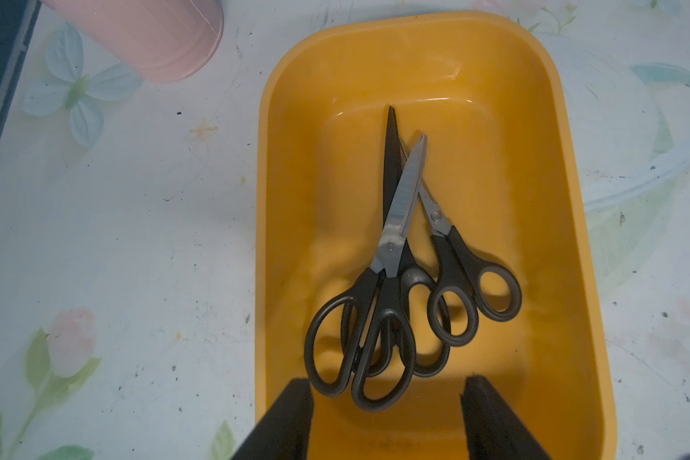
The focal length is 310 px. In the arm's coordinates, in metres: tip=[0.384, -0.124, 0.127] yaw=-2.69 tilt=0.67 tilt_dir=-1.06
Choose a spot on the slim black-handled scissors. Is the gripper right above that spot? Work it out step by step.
Slim black-handled scissors: at (379, 278)
Going straight down, the gripper lands at: (395, 322)
Error right in the image ≈ -0.011 m
Error up in the image ≈ 0.024 m
Image right, in the arm's axes = (cos(yaw), sin(yaw)) = (cos(-2.69), sin(-2.69)) = (-0.900, -0.436)
Image up, in the arm's axes = (-sin(yaw), cos(yaw)) = (0.436, -0.900)
Move = error right * image right + error up * image up = -0.011 * (-0.900, -0.436) + 0.024 * (0.436, -0.900) = (0.020, -0.017) m
New position = tip + move = (0.384, -0.124) + (0.020, -0.017) = (0.404, -0.141) m
Length of the move = sqrt(0.020^2 + (-0.017)^2) = 0.026 m
Lined up (within 0.02 m)? 0.026 >= 0.02, so no
